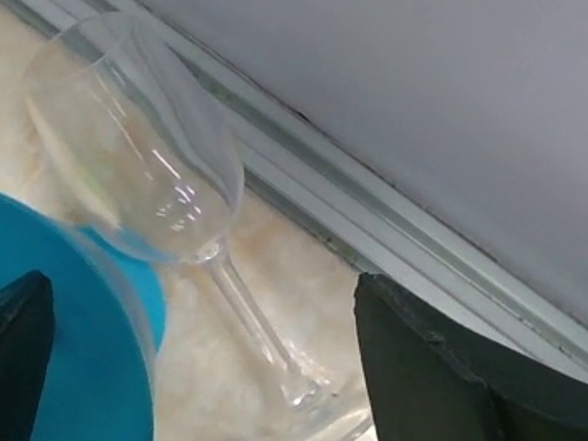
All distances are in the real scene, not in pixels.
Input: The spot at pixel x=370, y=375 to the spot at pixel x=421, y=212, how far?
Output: 9.2 in
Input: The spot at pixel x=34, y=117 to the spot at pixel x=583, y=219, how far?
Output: 9.7 in
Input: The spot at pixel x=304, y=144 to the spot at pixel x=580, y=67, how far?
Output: 6.6 in
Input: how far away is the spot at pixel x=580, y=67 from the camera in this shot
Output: 8.5 in
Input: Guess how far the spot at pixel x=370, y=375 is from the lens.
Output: 5.5 in
